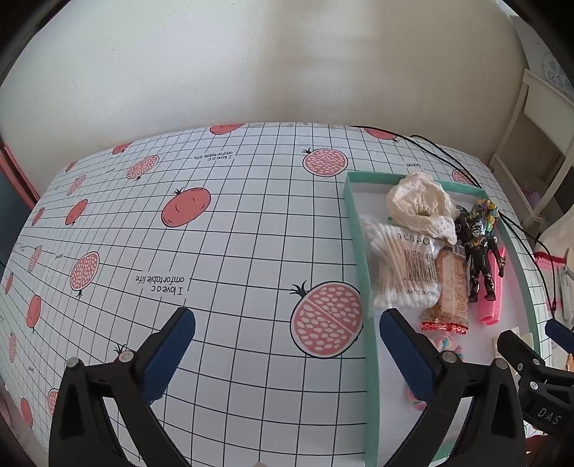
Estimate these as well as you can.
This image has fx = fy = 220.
| pixel (252, 412) vs pixel (214, 311) closest | Pixel (252, 412). |
| more distant: pixel (246, 156) or pixel (219, 258) | Pixel (246, 156). |
| far object pixel (468, 295) vs pixel (247, 208) | Pixel (247, 208). |
| viewer distance to pixel (188, 119) | 0.407 metres. |
